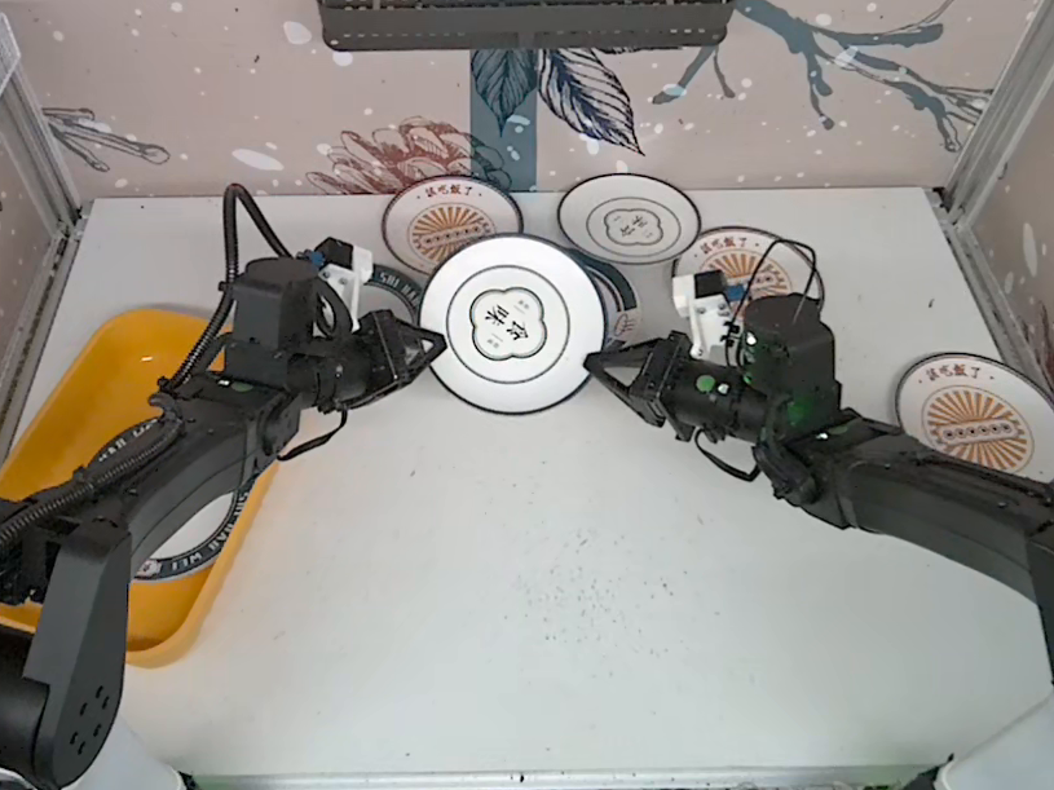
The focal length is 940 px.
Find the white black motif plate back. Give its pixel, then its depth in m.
(616, 217), 1.199 m
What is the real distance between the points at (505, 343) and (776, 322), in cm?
26.4
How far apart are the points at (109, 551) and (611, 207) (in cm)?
86.3
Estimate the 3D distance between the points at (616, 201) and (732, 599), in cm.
52.4
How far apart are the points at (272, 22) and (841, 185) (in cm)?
75.9
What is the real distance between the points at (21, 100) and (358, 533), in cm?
65.7
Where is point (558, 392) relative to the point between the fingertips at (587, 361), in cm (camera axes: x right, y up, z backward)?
-2.9, -2.8, 0.9
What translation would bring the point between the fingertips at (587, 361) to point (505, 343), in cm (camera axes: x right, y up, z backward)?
-7.6, 1.6, -1.3
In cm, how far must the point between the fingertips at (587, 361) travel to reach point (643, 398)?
9.7
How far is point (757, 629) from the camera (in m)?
0.875
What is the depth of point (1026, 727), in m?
0.558
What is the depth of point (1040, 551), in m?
0.480
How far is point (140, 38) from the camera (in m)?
1.084
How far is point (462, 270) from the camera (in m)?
0.902
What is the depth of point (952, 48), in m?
1.090
